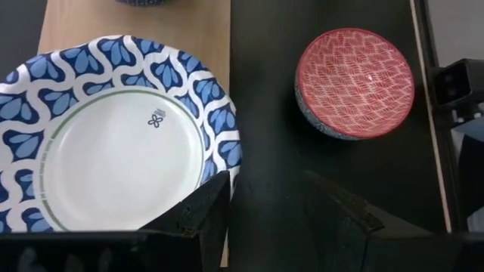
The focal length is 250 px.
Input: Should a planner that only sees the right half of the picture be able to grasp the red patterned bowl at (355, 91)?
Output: yes
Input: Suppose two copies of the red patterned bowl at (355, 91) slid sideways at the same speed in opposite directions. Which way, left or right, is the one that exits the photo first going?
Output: right
